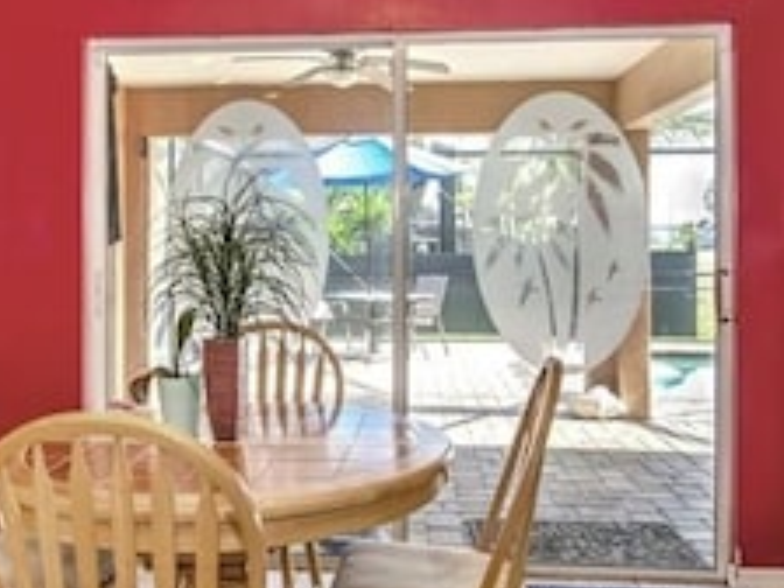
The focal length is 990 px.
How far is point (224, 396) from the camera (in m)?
2.391
